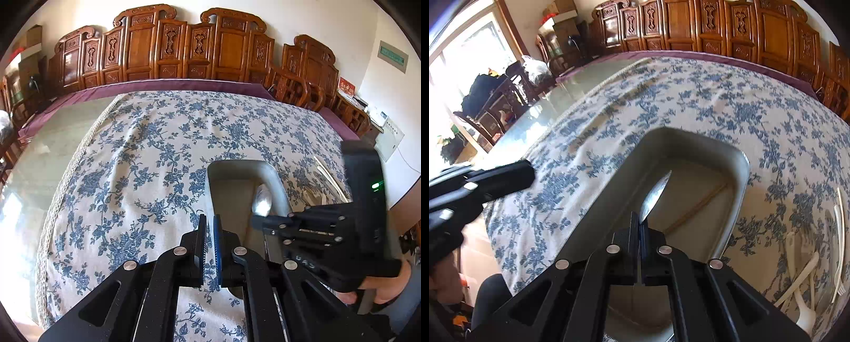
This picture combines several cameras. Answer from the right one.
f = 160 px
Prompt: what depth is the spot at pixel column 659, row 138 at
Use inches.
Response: 7.6

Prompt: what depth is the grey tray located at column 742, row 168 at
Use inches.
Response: 5.7

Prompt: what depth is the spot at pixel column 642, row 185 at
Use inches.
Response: 8.2

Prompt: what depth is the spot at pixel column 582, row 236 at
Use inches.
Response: 5.8

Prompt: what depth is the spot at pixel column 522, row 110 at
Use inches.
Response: 34.6

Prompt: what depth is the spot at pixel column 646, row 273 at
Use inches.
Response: 2.6

